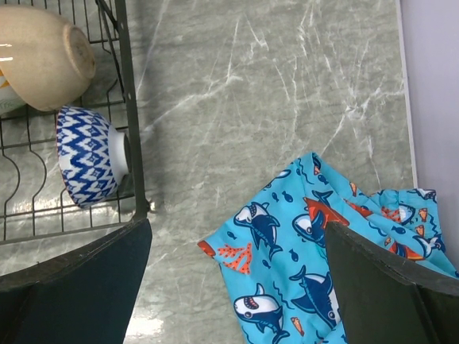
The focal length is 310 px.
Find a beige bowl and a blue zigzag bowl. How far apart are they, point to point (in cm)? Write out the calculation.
Beige bowl: pixel (42, 56), depth ≈ 32.6 cm
Blue zigzag bowl: pixel (86, 155), depth ≈ 31.1 cm
Gap across the image ≈ 12.0 cm
Depth gap = 32.6 - 31.1 = 1.5 cm
Total distance = √(gap across the image² + depth gap²) = √(12.0² + 1.5²) = 12.1 cm
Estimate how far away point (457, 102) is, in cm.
39.0
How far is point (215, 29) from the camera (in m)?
0.453
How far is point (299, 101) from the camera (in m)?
0.444
